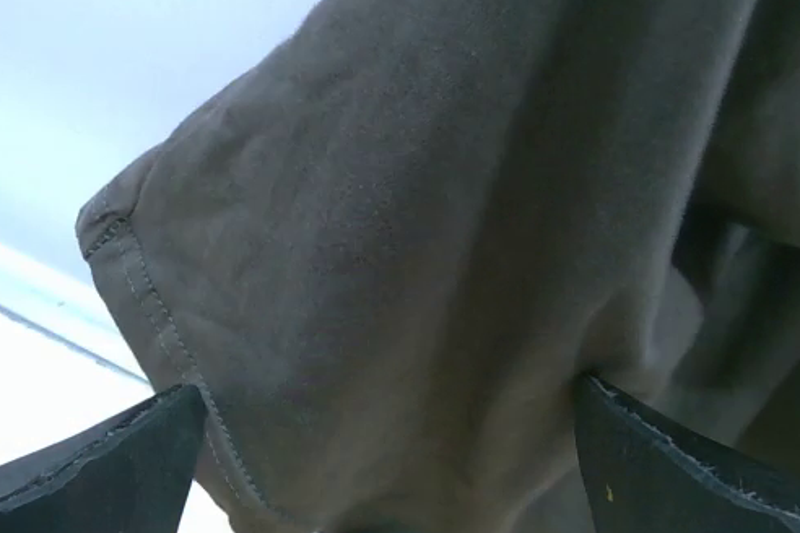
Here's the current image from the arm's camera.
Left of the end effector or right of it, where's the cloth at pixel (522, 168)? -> Right
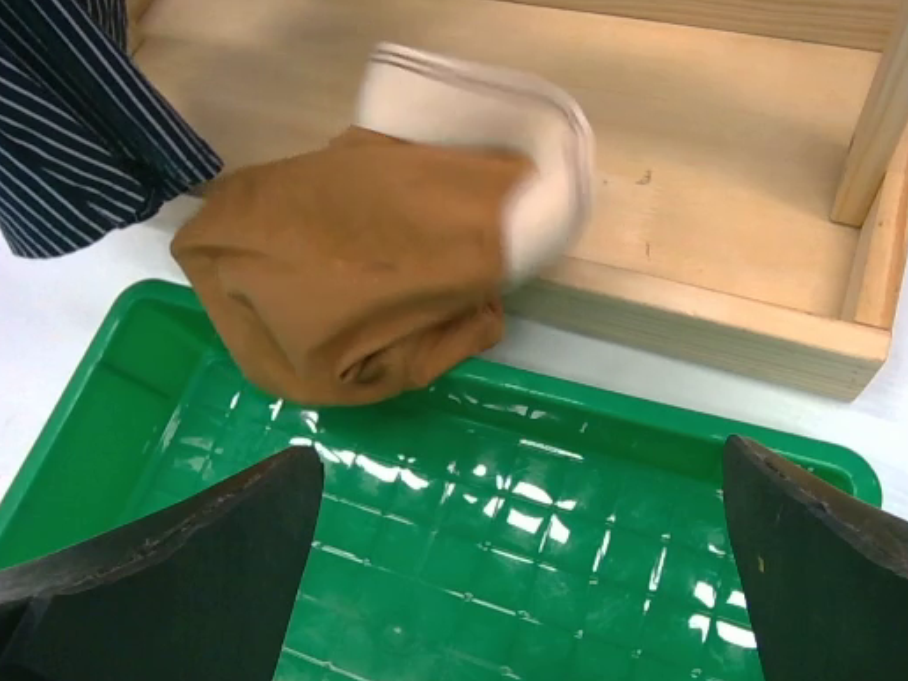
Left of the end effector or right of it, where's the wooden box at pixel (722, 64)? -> Right
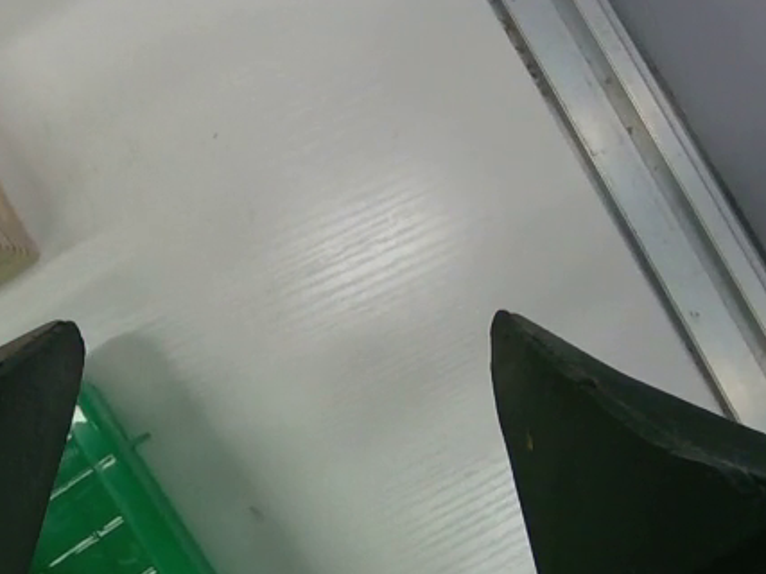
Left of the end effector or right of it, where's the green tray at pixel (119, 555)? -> Left
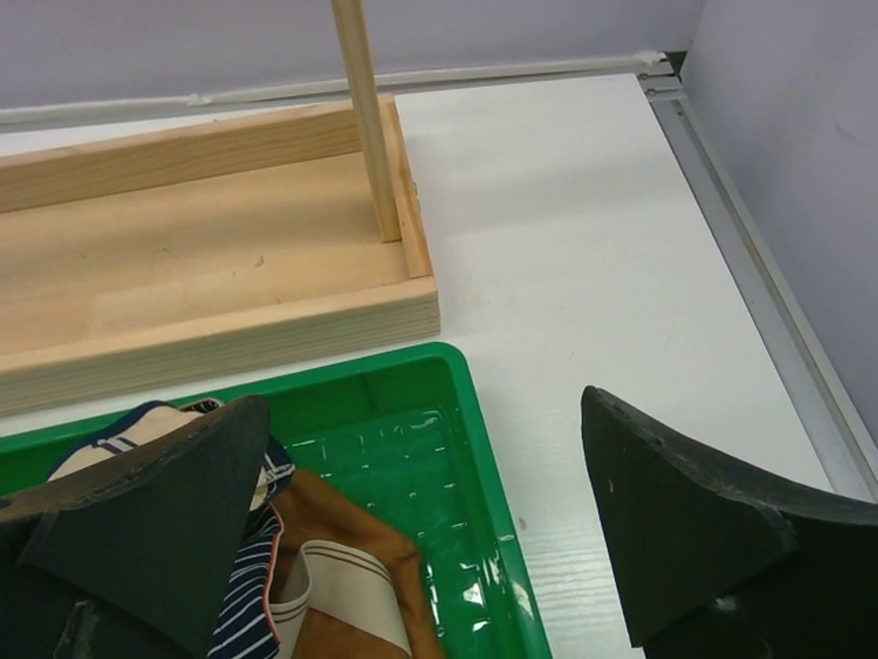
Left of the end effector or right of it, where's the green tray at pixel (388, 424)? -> Left
